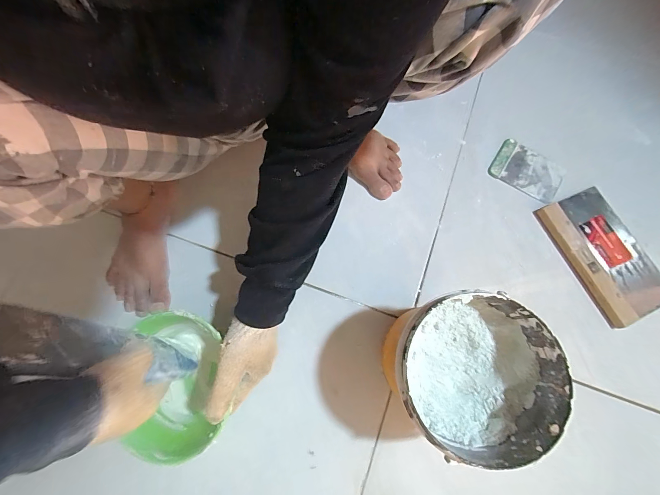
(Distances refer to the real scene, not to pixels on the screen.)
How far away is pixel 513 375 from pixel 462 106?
46.0 centimetres

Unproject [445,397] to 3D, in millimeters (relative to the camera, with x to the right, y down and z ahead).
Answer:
(129, 168, 335)

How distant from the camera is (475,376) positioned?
1.128 feet

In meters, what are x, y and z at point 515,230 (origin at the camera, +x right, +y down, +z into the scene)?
(0.302, -0.028, 0.487)

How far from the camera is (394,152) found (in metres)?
0.507

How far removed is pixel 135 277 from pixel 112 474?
266mm

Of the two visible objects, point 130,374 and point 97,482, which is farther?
point 97,482

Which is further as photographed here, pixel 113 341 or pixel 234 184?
pixel 234 184

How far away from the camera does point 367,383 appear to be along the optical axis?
0.431 metres

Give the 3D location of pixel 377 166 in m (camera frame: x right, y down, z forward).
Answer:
(0.078, -0.135, 0.494)

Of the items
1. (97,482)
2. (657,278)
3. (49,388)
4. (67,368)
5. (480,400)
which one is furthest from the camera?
(657,278)

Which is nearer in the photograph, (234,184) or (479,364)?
(479,364)

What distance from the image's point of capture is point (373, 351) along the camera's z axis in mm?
443

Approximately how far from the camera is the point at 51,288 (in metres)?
0.467

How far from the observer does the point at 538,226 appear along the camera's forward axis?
48.7 cm

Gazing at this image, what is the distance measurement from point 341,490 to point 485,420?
0.690 feet

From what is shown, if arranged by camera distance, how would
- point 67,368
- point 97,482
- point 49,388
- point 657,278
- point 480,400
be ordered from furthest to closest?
1. point 657,278
2. point 97,482
3. point 480,400
4. point 67,368
5. point 49,388

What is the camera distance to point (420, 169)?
522mm

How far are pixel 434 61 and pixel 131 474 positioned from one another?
0.597 m

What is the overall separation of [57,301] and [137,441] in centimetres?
26.2

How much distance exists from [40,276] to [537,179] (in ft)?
2.716

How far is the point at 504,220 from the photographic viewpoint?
49.1cm

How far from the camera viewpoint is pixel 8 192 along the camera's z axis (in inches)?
7.02
